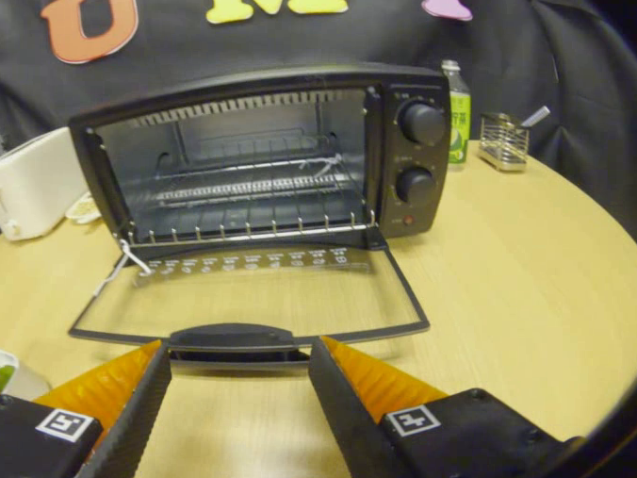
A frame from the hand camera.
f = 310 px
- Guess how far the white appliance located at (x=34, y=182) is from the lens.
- 32.1 centimeters
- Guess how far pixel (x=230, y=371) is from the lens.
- 19.3 centimeters
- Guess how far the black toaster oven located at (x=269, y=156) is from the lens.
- 44.1 centimeters
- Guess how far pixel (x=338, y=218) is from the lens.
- 30.5 centimeters
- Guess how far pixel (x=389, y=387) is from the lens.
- 10.1 centimeters
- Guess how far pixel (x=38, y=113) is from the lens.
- 51.6 centimeters
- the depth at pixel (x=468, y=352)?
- 20.7 centimeters
